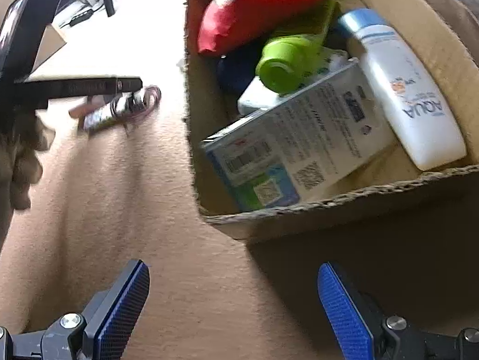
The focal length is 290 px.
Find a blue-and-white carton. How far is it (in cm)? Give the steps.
Position in the image: (296, 145)
Edge pixels: (277, 100), (332, 185)
Size in pixels = √((332 − 277)² + (185 − 100)²) = 101 px
Actual size ≈ 5.8 cm
Depth = focal length × actual size ÷ size in pixels = 290 × 5.8 ÷ 101 = 16.7 cm
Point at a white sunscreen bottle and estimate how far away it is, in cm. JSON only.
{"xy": [403, 89], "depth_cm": 14.6}
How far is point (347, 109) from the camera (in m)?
0.153
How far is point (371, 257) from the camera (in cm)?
15.5
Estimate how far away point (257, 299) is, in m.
0.170
